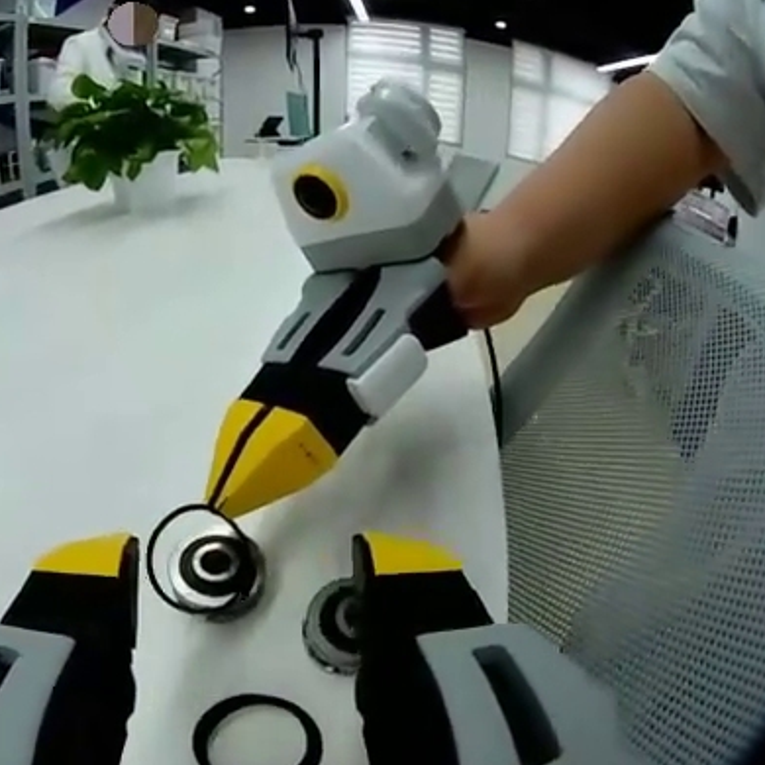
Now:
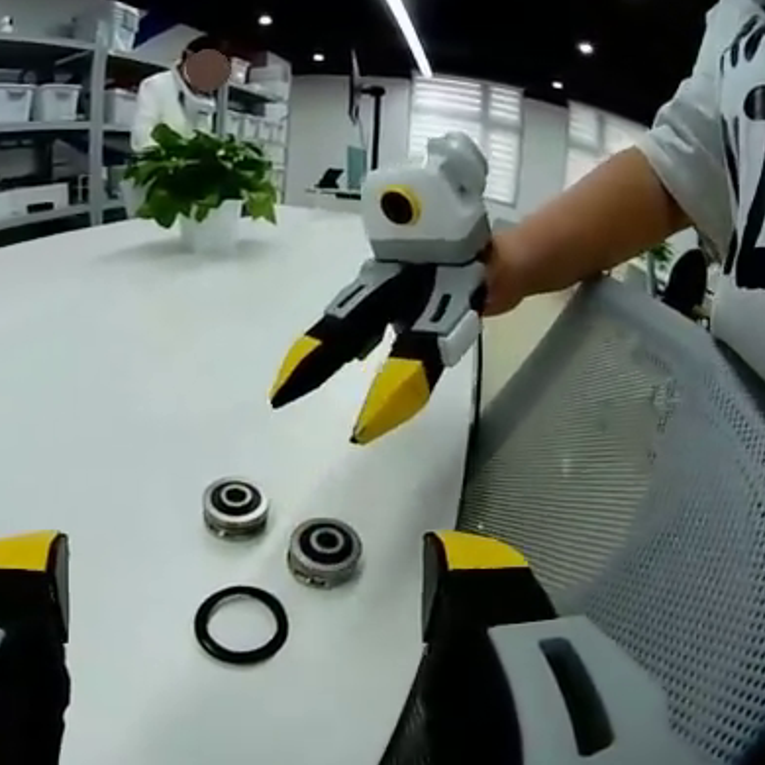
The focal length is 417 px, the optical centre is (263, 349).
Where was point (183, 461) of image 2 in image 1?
[134, 502]
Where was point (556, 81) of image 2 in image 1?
[499, 21]
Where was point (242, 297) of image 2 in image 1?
[187, 258]
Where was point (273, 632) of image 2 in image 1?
[303, 752]
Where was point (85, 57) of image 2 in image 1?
[6, 30]
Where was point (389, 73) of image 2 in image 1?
[324, 21]
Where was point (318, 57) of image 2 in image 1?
[250, 9]
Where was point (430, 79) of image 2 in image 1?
[367, 23]
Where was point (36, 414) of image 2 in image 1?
out of view
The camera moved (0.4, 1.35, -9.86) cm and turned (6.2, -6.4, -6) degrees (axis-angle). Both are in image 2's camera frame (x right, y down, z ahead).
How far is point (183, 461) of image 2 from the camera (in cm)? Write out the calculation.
Match in image 1: (134, 502)
Lens distortion: too large to triangulate
Estimated depth ≈ 30.3 cm
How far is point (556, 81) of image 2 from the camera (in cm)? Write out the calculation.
Match in image 1: (499, 21)
Lens distortion: too large to triangulate
Estimated depth ≈ 339.8 cm
